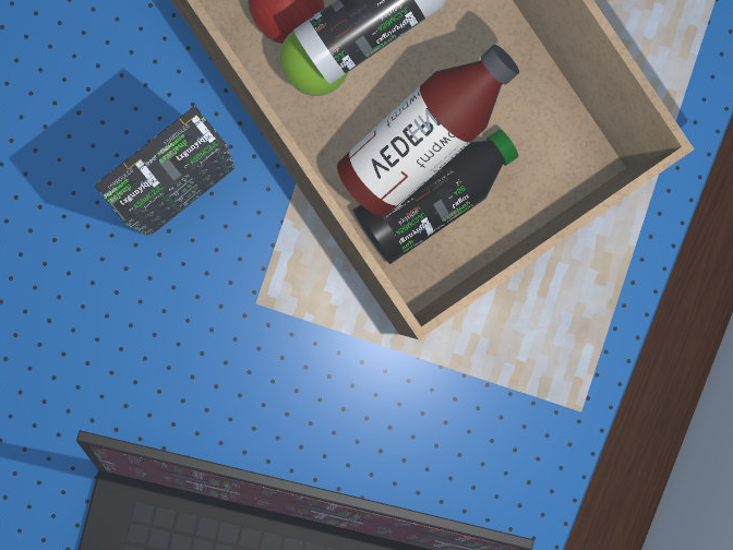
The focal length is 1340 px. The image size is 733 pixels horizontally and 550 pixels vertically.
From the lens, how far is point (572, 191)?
3.925 ft

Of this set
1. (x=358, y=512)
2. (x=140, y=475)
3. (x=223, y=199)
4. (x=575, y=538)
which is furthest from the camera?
(x=575, y=538)

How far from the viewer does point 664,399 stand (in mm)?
1993

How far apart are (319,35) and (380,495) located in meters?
0.41

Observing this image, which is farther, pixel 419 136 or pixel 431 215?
pixel 431 215

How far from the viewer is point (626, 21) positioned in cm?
120.6

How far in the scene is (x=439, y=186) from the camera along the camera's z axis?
1.13m

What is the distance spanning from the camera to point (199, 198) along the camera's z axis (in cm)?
118.0

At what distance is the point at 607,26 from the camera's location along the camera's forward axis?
103.1 centimetres

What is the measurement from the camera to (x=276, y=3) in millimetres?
1117

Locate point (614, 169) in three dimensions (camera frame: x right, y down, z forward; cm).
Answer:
(22.3, -9.5, 119.9)

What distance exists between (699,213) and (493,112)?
2.946 ft

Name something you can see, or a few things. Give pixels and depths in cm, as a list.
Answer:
- bottle (440, 198): 113.1 cm
- box (167, 174): 99.6 cm

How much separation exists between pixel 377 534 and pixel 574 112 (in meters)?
0.41

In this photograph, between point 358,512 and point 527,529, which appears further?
point 527,529

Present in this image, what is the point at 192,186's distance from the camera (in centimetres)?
107.4

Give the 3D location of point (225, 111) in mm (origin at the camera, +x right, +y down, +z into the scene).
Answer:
(-125, -144, 1182)

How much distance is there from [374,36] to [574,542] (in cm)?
114.4
